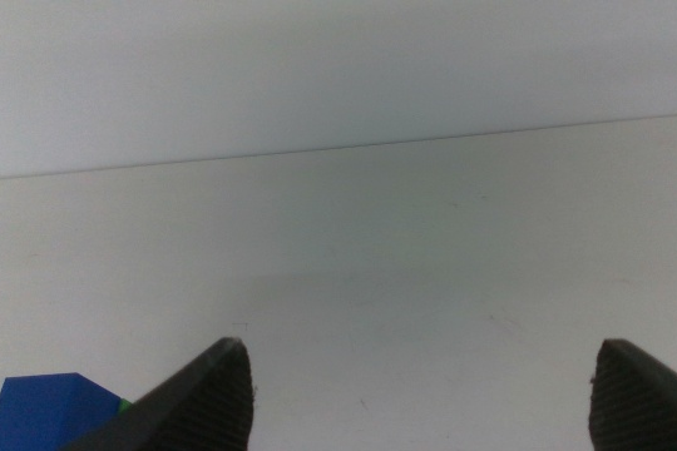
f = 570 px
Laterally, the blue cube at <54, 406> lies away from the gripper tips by 21 cm to the left.
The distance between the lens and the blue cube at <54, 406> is 35 cm.
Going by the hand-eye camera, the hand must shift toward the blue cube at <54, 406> down.
